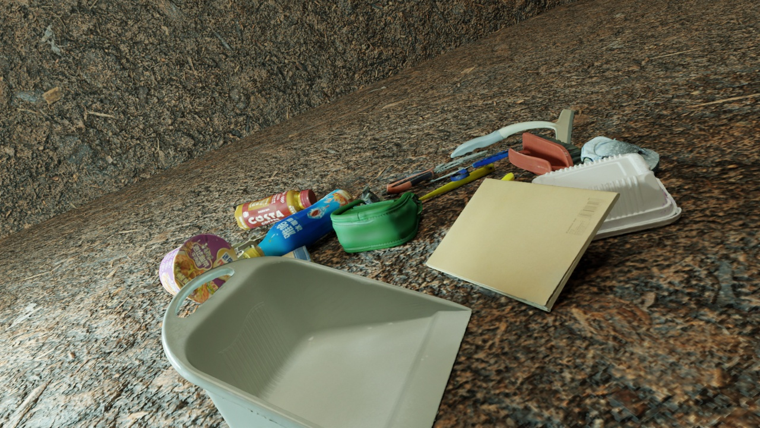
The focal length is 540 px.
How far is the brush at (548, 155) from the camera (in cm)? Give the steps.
Edge pixels: (509, 149), (571, 166)
Physical size parallel to the image plane ~ 10.2 cm
Size in the image = sqrt((571 - 509)**2 + (166 - 149)**2) = 64 px
Distance = focal length * physical size / size in the image = 540 * 10.2 / 64 = 86.1 cm
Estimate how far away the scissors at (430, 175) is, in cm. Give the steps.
Edge pixels: (386, 191), (487, 152)
Physical size parallel to the image plane ~ 20.2 cm
Size in the image = sqrt((487 - 386)**2 + (191 - 152)**2) = 108 px
Distance = focal length * physical size / size in the image = 540 * 20.2 / 108 = 101.0 cm
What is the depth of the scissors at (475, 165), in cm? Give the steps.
Edge pixels: (430, 182), (507, 150)
Physical size parallel to the image plane ~ 15.0 cm
Size in the image = sqrt((507 - 430)**2 + (182 - 150)**2) = 83 px
Distance = focal length * physical size / size in the image = 540 * 15.0 / 83 = 97.6 cm
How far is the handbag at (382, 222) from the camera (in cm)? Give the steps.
Edge pixels: (331, 222), (422, 209)
Physical size parallel to the image plane ~ 14.6 cm
Size in the image = sqrt((422 - 331)**2 + (222 - 209)**2) = 92 px
Distance = focal length * physical size / size in the image = 540 * 14.6 / 92 = 85.7 cm
